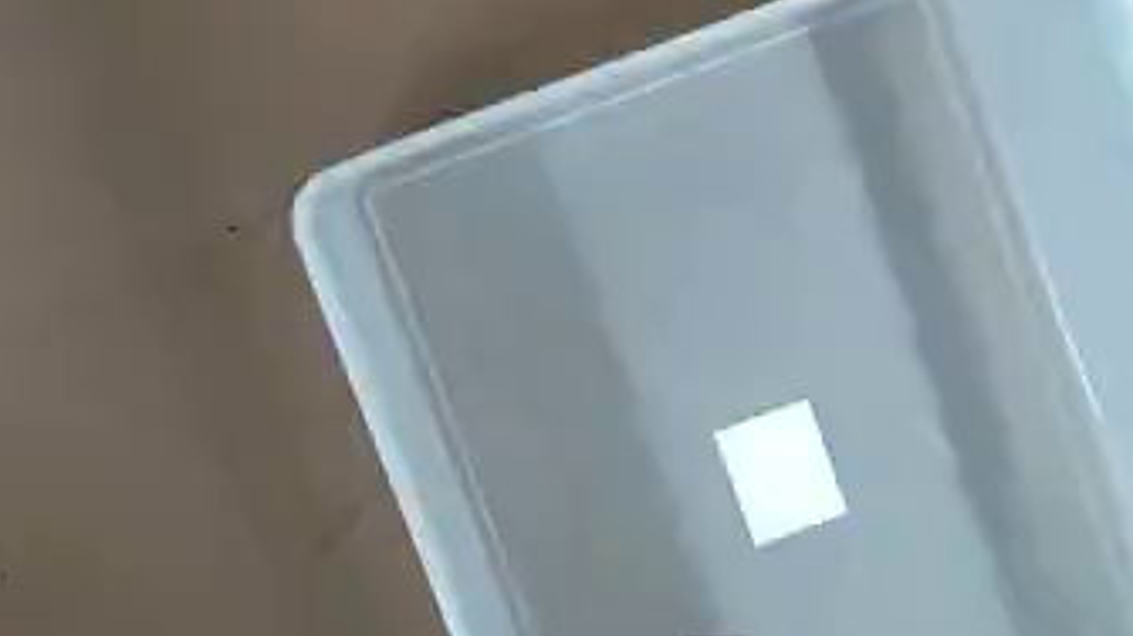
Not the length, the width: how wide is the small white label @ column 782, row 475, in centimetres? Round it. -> About 4 centimetres across.
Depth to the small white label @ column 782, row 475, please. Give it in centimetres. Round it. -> About 47 centimetres.
